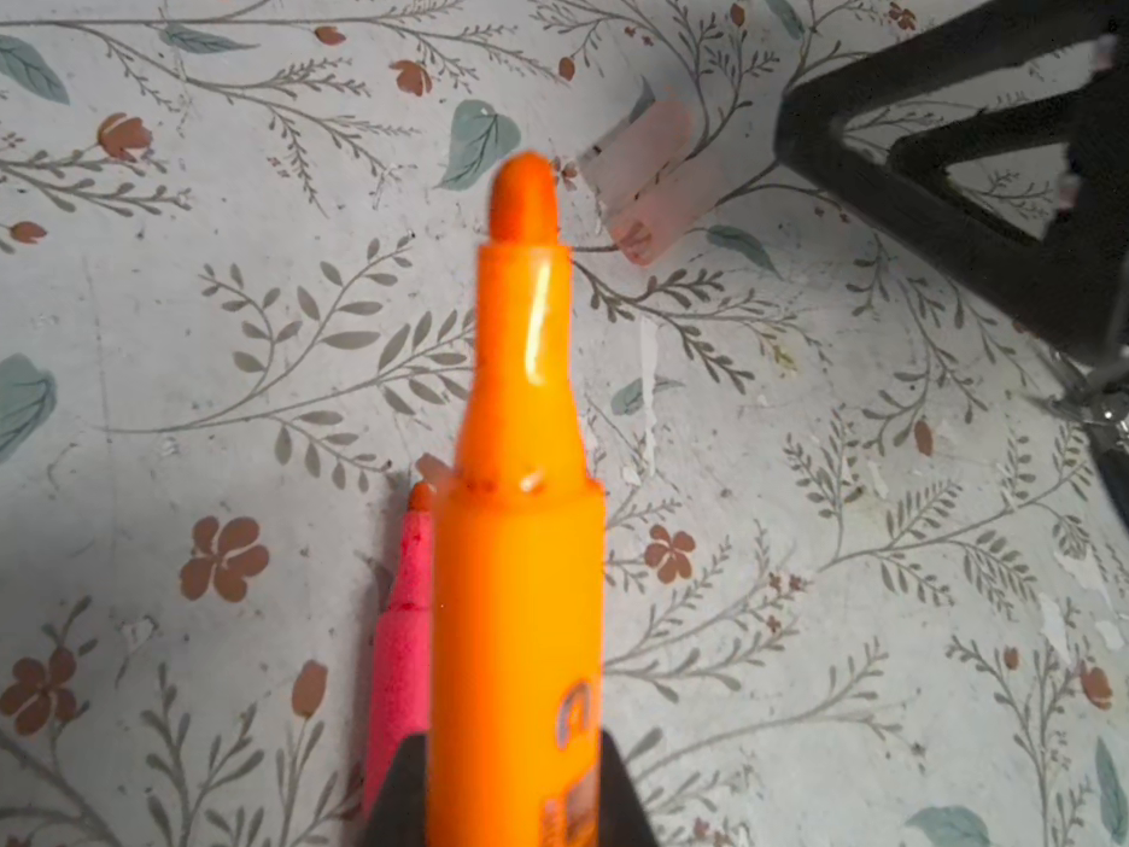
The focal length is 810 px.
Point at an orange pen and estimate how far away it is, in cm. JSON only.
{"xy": [487, 623], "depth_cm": 6.2}
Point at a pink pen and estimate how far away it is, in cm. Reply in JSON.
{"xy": [407, 628], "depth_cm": 15.8}
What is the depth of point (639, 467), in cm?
20.6
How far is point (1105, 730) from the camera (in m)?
0.230
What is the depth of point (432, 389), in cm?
19.2
